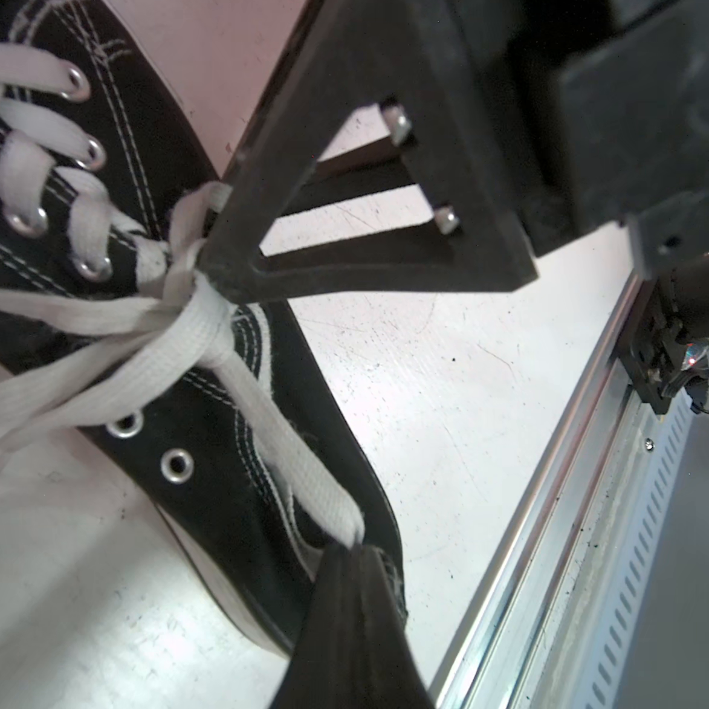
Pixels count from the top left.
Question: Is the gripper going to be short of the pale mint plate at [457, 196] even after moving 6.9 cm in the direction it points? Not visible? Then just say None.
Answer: None

